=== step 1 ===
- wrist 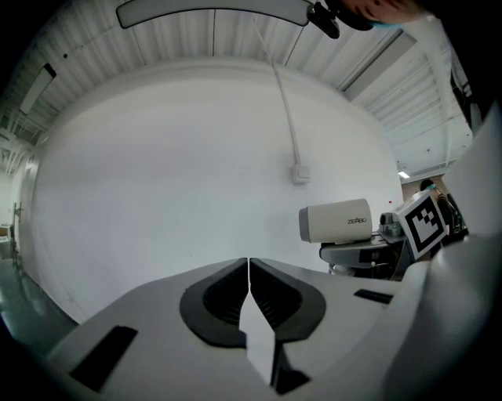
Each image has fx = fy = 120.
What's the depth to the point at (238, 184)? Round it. ~0.49 m
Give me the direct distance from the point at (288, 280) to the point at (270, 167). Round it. ~0.51 m
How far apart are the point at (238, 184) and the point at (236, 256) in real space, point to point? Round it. ~0.29 m
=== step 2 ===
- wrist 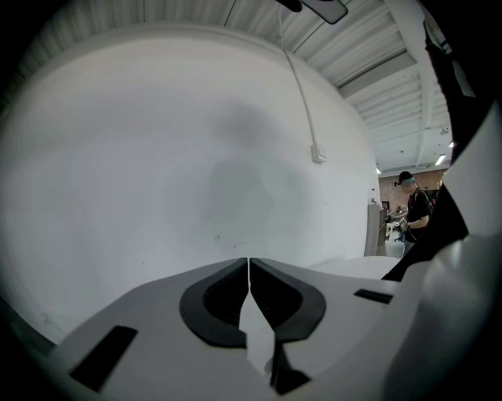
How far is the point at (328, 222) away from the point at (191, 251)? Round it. ~0.64 m
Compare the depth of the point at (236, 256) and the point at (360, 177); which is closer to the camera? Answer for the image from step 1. The point at (236, 256)
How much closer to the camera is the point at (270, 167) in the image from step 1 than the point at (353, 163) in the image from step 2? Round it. 0.25 m
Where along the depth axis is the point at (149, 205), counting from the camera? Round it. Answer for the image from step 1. ~0.40 m
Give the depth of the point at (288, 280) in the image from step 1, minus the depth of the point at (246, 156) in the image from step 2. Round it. -0.32 m
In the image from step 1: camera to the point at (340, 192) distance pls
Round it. ~0.59 m
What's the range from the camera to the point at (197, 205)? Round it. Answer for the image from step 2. ~0.31 m
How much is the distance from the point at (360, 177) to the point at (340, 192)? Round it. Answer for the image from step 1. ~0.30 m
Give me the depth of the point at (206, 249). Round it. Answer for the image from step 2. ~0.32 m
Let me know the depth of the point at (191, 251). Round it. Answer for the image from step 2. ~0.30 m
